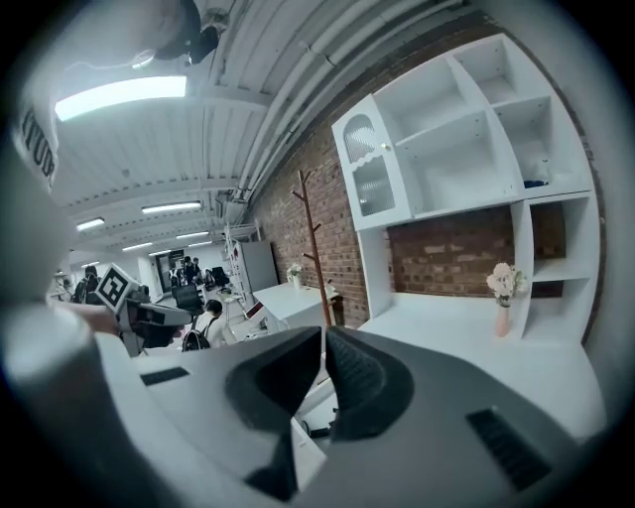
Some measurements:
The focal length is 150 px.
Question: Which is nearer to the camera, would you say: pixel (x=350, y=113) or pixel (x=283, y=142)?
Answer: The nearer one is pixel (x=350, y=113).

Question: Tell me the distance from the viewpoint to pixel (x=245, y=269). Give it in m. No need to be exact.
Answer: That's 2.2 meters.

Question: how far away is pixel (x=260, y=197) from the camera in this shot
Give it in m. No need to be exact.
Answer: The depth is 2.6 meters.

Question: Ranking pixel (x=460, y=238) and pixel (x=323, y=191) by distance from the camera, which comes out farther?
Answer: Probably pixel (x=323, y=191).

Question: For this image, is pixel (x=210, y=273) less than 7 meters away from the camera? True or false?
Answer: True.

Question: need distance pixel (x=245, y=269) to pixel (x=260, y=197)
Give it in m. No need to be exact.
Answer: Best guess: 1.4 meters.

